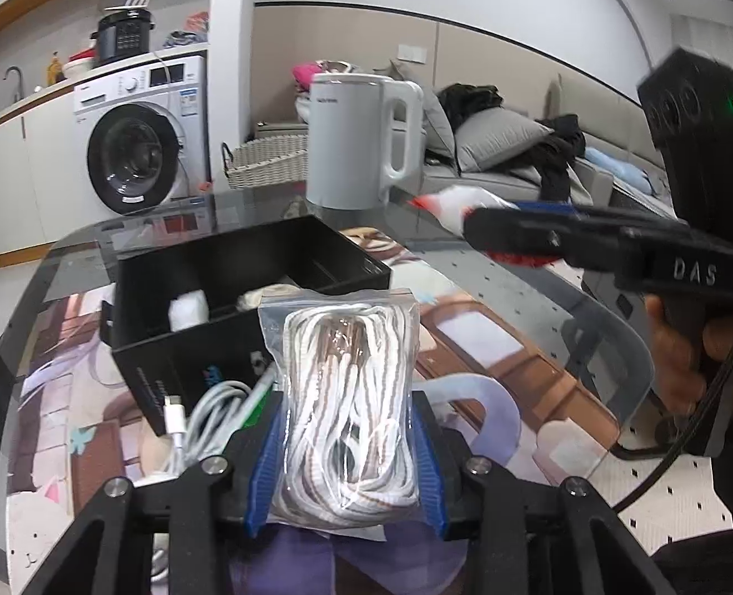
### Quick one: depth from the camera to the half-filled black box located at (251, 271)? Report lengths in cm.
28.4

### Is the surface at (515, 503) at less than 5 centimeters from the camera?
no

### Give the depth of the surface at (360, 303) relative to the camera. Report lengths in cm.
15.4

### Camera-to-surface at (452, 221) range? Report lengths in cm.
15.5

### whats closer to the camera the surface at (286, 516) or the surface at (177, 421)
surface at (286, 516)

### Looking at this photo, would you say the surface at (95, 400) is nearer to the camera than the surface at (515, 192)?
yes

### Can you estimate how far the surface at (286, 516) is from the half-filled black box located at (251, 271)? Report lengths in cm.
22.7

